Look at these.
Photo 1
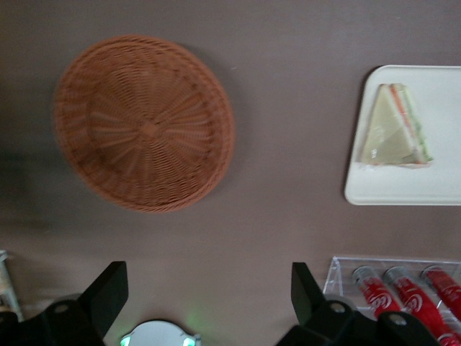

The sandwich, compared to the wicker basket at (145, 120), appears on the right side in the image.
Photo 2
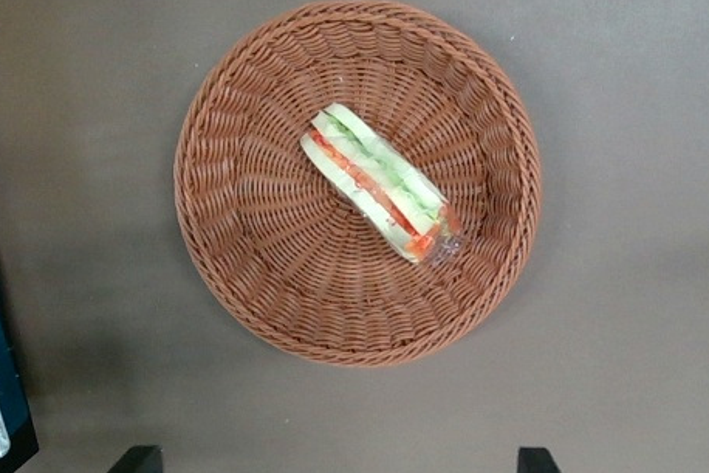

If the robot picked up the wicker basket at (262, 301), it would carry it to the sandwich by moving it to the right in the frame.
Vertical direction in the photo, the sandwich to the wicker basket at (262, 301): down.
